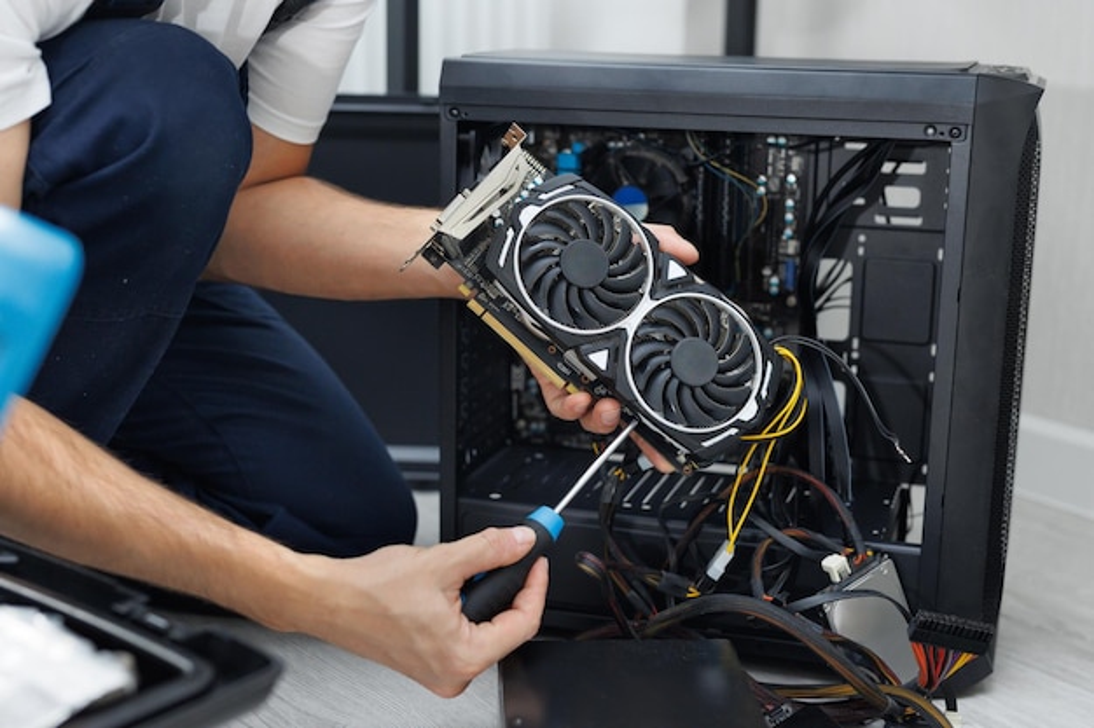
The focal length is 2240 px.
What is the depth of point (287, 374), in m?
1.845
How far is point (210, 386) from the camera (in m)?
1.807
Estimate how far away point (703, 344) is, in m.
1.449
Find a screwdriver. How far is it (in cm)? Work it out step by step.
Pixel: (546, 535)
Opposite edges: (470, 620), (633, 423)
Size in the image = sqrt((633 - 470)**2 + (620 - 423)**2) = 256 px
Physical size ~ 15.7 cm
Distance = focal length * physical size / size in the image = 2240 * 15.7 / 256 = 137.4 cm
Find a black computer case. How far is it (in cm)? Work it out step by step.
Pixel: (750, 226)
Opposite edges: (446, 189), (1023, 351)
Size in the image = sqrt((1023 - 446)**2 + (351 - 189)**2) = 599 px
Physical size ~ 44.0 cm
Distance = focal length * physical size / size in the image = 2240 * 44.0 / 599 = 164.5 cm
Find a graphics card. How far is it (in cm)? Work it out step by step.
Pixel: (605, 306)
Opposite edges: (462, 194), (762, 425)
Size in the image = sqrt((762 - 462)**2 + (425 - 194)**2) = 379 px
Physical size ~ 24.7 cm
Distance = focal length * physical size / size in the image = 2240 * 24.7 / 379 = 146.0 cm
